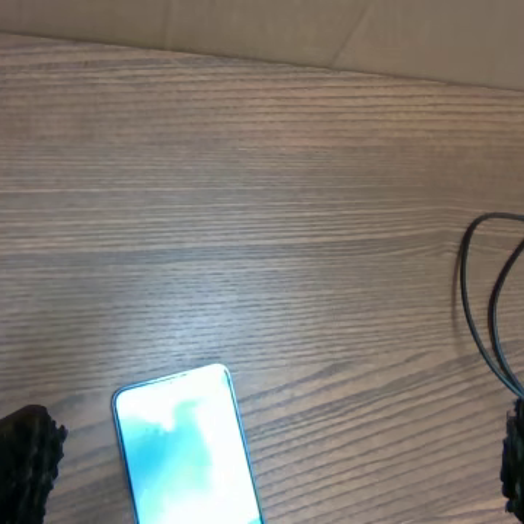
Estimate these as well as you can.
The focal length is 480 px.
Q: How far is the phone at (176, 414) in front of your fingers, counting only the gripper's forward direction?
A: 157 mm
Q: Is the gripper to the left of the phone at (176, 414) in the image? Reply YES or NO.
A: NO
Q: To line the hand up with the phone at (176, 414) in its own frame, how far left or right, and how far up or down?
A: left 70 mm, then down 147 mm
